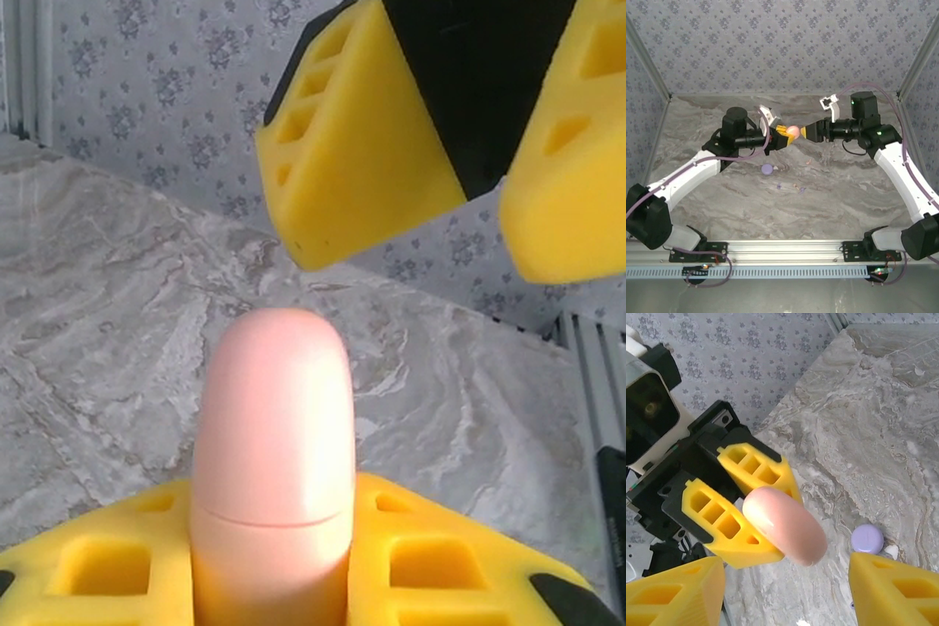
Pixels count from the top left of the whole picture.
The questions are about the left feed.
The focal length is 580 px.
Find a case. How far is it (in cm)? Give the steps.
Pixel: (271, 445)
Edges: (190, 478), (356, 478)
Apparent span = 356 - 190 = 166 px
Actual span ≈ 2.0 cm
Depth = focal length × actual span / apparent span = 580 × 2.0 / 166 = 7.0 cm
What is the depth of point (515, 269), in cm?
68.1
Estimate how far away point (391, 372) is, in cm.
54.1
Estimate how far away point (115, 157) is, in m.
0.788
